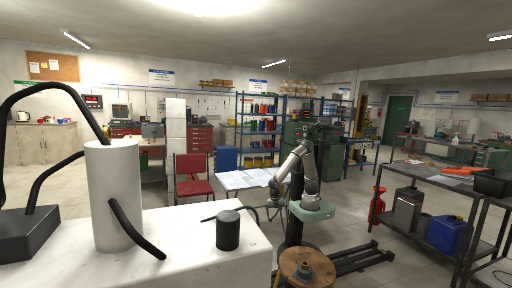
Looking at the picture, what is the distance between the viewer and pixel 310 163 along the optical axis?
1.537 meters

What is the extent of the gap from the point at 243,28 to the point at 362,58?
8.994 ft

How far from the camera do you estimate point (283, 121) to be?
14.169 ft

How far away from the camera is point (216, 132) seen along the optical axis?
6.335 meters

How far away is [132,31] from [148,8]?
3.895 feet

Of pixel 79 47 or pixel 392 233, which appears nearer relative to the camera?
pixel 392 233

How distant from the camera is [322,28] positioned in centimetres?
276.2

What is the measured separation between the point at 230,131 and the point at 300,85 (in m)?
2.219

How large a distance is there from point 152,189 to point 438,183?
377.5cm

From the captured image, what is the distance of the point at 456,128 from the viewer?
21.785 ft

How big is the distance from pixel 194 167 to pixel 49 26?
3.278 m

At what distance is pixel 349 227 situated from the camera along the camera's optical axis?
9.021 ft

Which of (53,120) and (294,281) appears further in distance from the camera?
(53,120)

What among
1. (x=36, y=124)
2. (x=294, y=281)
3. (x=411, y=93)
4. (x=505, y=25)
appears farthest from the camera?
(x=411, y=93)

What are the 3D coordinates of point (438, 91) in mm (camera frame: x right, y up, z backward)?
(6037, 1737, -7047)

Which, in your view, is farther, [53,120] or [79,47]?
[79,47]

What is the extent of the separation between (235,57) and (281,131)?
82.79 inches

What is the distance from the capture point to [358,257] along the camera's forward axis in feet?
7.118

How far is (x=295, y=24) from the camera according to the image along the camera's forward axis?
105.25 inches

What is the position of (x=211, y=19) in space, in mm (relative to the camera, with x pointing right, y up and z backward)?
(-556, 1554, -2660)

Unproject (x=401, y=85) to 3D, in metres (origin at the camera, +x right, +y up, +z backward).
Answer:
(5.563, 2.237, -8.145)

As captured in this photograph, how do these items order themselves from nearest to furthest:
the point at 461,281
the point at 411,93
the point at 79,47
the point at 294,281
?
1. the point at 294,281
2. the point at 461,281
3. the point at 79,47
4. the point at 411,93

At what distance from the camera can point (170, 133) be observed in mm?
2744
